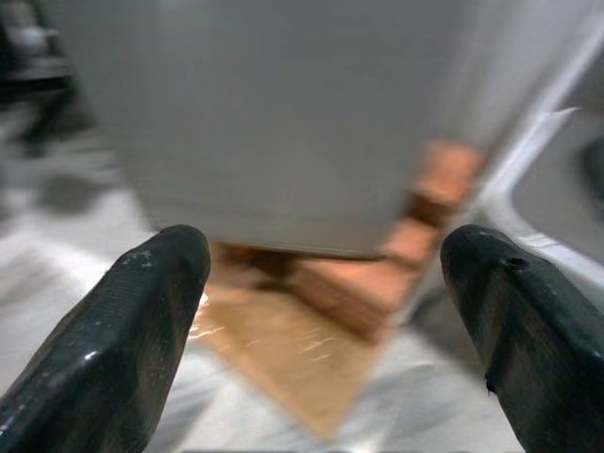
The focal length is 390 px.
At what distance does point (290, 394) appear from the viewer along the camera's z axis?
0.731 m

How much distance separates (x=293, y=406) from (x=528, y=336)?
2.381 feet

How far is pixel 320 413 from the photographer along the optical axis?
70.7 cm

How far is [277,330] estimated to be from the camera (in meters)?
0.808

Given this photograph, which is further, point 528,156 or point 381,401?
point 381,401

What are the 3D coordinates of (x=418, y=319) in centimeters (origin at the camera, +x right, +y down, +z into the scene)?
(25.1, 20.6, 84.6)

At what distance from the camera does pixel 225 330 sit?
80.2cm

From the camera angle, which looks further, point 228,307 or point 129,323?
point 228,307

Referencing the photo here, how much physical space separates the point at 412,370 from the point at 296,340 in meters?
0.244

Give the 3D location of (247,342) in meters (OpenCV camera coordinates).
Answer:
(-0.117, 0.239, 0.791)

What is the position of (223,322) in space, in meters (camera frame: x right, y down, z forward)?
(-0.172, 0.203, 0.811)

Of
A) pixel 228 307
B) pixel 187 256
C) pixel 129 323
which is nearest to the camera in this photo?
pixel 129 323

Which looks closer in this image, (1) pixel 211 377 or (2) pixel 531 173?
(2) pixel 531 173

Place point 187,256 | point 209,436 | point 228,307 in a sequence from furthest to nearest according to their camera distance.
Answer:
point 228,307
point 209,436
point 187,256

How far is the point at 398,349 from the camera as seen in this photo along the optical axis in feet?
2.641

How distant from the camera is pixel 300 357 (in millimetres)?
779

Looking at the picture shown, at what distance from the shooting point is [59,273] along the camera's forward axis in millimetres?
847

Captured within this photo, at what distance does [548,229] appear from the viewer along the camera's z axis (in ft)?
1.580

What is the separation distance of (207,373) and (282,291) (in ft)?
0.746

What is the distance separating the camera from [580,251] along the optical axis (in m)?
0.465

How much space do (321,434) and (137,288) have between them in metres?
0.722

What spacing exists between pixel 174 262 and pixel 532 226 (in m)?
0.516
